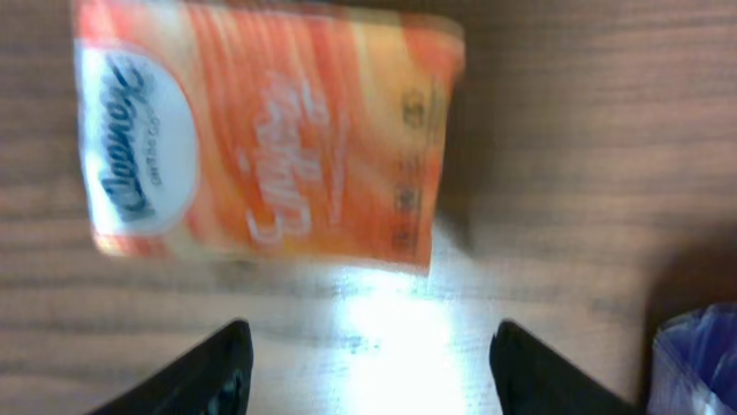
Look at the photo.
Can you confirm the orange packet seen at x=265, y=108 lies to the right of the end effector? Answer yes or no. no
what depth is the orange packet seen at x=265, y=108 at 7 centimetres
